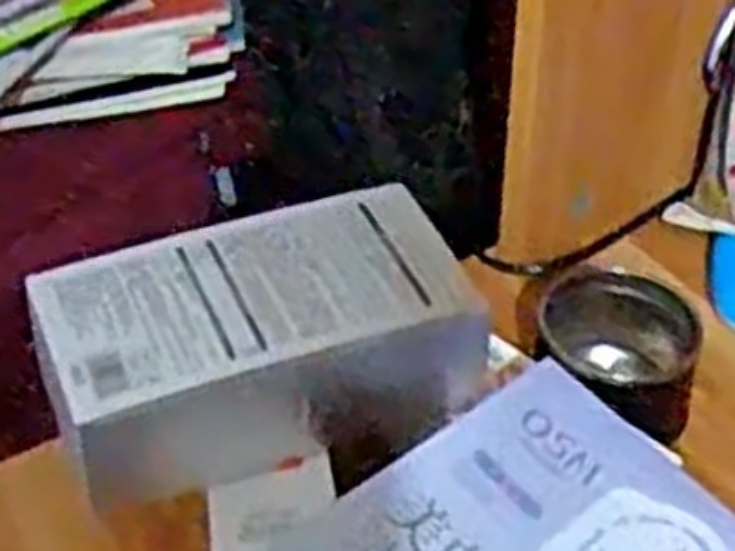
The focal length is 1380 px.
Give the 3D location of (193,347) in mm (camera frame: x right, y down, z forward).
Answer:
(-66, 27, 522)

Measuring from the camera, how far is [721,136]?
2.269ft

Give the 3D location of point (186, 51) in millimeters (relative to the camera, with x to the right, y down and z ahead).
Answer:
(-118, -146, 888)

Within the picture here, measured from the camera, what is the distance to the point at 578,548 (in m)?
0.498

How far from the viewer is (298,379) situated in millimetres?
533

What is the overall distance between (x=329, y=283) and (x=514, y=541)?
119mm

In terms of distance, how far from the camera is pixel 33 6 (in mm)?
796

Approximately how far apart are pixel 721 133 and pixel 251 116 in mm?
335

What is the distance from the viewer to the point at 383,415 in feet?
1.881

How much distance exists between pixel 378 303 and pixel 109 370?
106 mm

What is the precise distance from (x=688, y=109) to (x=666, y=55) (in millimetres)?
45

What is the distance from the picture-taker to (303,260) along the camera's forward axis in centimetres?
55.4

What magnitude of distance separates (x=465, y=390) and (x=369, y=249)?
0.071 metres

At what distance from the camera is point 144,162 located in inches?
35.03

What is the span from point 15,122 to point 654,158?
1.254 feet

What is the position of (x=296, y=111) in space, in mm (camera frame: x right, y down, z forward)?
(-47, -110, 915)

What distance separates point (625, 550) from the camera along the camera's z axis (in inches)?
19.59

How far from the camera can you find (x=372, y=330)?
1.751 feet
